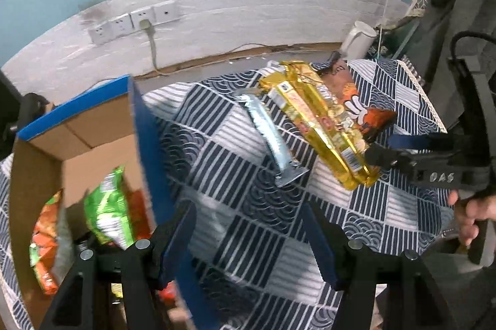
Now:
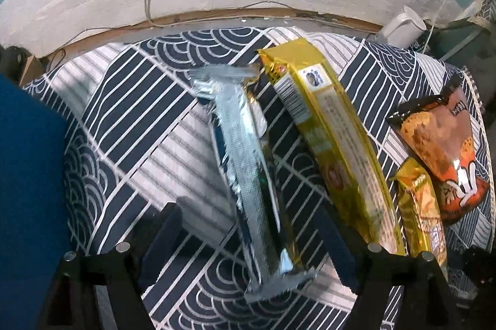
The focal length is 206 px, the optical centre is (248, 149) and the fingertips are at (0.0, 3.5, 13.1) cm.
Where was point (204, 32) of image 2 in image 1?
[229, 75]
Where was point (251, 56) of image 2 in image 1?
[255, 84]
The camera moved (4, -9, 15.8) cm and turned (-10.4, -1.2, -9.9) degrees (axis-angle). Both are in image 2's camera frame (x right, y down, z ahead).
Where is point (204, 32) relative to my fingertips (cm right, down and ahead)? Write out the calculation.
Same point in image 1: (229, 75)
Lens distortion: too large to triangulate
Estimated depth ≈ 14.0 cm
Right of the camera ≈ -3.4 cm
Down from the camera ≈ -9.2 cm
Offset = (right, down, depth) - fingertips = (-3.4, -9.2, 14.0) - (0.0, 3.5, 13.1) = (-3.4, -12.7, 0.9) cm
If I closed now, would that point be between the fingertips? no
